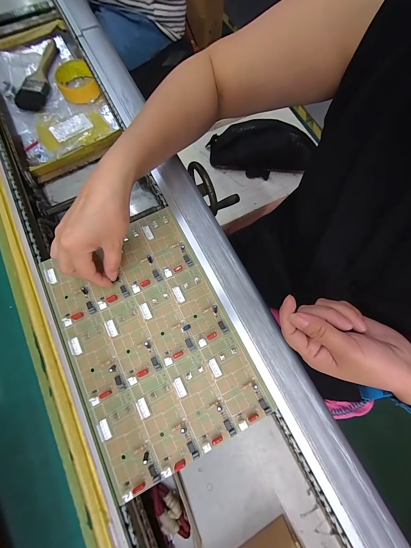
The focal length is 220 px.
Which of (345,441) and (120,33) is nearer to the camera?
(345,441)

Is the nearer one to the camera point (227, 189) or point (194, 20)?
point (227, 189)

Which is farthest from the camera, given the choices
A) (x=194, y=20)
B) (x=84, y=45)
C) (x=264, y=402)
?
(x=194, y=20)

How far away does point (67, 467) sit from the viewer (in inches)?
8.75

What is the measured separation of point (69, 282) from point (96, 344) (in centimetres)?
8.8

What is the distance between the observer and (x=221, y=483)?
318 mm

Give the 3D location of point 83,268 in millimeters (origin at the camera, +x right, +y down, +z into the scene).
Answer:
(-128, -6, 236)

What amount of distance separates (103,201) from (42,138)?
1.241 feet

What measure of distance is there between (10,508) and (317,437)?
0.312 meters

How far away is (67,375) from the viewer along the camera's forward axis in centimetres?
25.5

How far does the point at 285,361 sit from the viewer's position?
255 mm

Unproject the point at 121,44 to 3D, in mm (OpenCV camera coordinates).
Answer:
(-246, -671, 655)

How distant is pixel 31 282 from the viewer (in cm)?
27.5

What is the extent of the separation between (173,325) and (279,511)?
0.304m

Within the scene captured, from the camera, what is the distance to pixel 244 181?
24.04 inches

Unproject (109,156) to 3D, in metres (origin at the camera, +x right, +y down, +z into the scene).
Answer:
(-0.094, -0.115, 0.218)

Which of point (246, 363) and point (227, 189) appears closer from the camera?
point (246, 363)

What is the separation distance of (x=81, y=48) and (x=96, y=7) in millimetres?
410

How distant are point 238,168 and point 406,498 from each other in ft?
6.029

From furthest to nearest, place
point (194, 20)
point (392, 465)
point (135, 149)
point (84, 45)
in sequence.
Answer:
point (392, 465) → point (194, 20) → point (84, 45) → point (135, 149)

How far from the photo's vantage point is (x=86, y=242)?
0.221m

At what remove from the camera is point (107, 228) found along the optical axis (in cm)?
22.7

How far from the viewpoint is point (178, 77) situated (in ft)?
0.865
